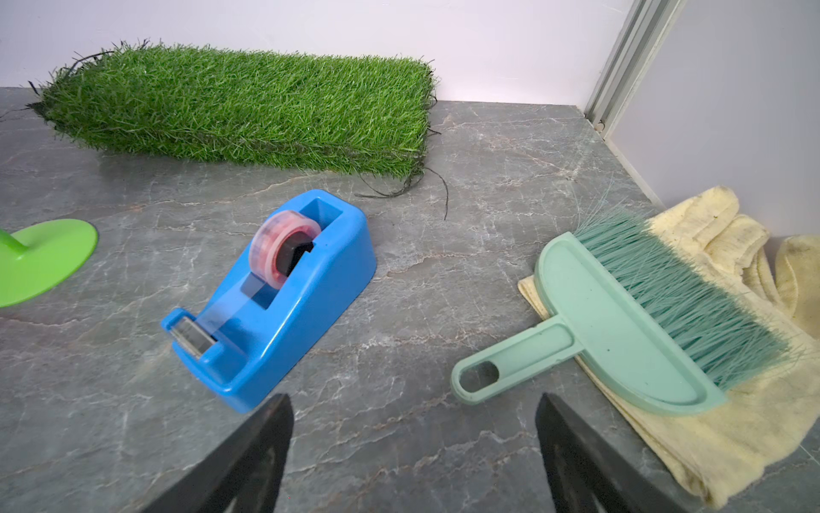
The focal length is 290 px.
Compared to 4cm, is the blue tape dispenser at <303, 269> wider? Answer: yes
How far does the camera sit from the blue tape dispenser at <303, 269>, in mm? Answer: 156
